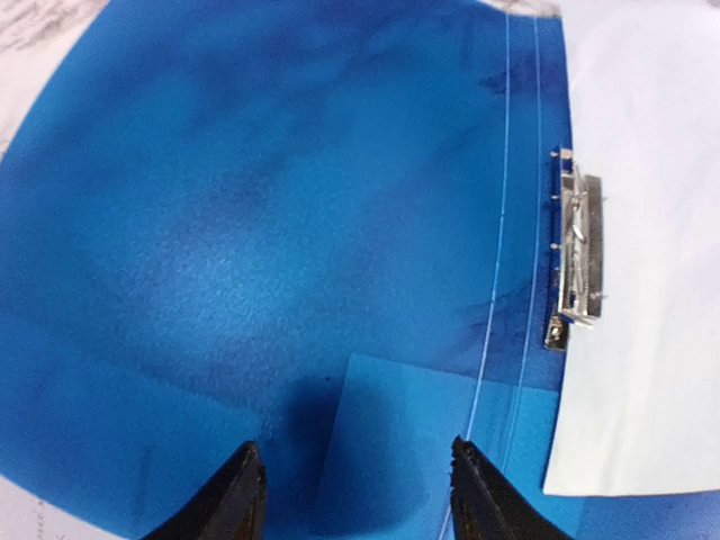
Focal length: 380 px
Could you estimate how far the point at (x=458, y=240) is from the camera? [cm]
15.5 centimeters
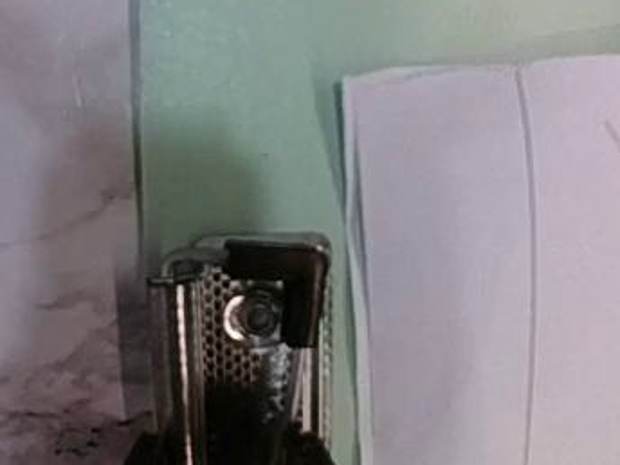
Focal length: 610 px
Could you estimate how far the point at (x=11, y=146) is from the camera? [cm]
9.1 centimeters
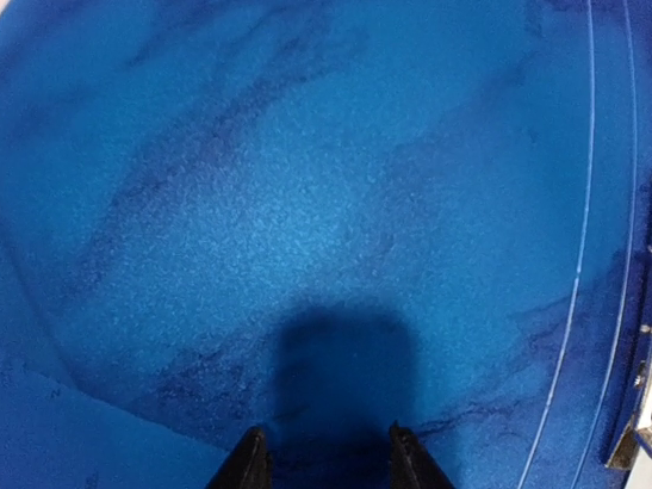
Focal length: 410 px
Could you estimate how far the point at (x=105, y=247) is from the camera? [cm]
10.5 centimeters
